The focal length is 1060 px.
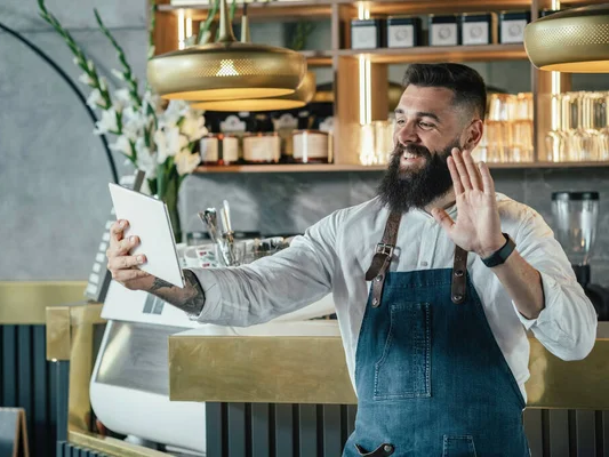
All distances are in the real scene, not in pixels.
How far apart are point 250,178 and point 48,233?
39.8 inches

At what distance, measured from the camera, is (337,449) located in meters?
2.41

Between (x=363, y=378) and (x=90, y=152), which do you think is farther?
(x=90, y=152)

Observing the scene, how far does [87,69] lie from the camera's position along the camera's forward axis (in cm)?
423

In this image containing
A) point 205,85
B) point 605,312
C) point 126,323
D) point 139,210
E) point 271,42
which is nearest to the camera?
point 139,210

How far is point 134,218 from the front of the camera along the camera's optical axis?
6.26 ft

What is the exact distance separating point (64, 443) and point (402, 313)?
1.69 metres

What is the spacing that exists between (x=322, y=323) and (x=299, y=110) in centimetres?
202

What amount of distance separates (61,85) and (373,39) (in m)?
1.53

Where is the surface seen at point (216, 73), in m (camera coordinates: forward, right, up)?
(2.55, -0.21, 0.37)

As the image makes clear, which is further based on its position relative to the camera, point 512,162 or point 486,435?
point 512,162

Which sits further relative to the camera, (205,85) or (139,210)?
(205,85)

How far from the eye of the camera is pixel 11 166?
4955 mm

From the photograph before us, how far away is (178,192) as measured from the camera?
4.59m

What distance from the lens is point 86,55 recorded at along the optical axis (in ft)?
15.9

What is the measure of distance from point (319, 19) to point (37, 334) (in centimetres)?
189

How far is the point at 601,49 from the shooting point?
2.16 meters

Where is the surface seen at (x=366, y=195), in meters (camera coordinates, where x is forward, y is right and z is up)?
(4.63, 0.27, 0.14)

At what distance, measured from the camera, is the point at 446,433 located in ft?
6.43

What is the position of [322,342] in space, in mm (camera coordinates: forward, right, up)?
(2338, 41, -252)

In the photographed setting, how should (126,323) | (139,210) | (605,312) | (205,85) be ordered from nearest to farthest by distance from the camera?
(139,210), (205,85), (126,323), (605,312)

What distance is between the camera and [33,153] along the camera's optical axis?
16.2ft

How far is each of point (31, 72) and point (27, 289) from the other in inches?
39.6
